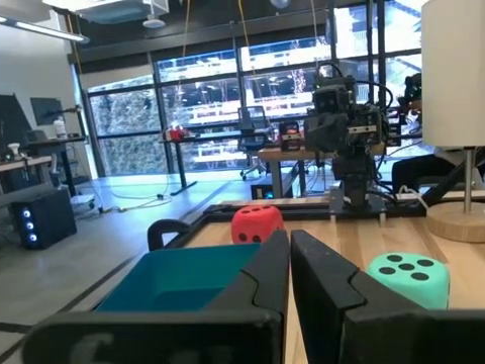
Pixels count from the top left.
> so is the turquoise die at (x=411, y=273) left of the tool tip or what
no
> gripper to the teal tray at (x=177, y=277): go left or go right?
left
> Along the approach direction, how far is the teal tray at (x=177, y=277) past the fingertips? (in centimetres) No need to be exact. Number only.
33
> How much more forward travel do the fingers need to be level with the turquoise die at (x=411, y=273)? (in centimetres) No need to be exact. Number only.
20
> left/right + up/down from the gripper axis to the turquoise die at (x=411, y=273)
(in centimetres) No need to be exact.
15 right and 15 down
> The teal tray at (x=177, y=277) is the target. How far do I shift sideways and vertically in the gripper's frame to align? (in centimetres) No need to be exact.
14 left and 25 down
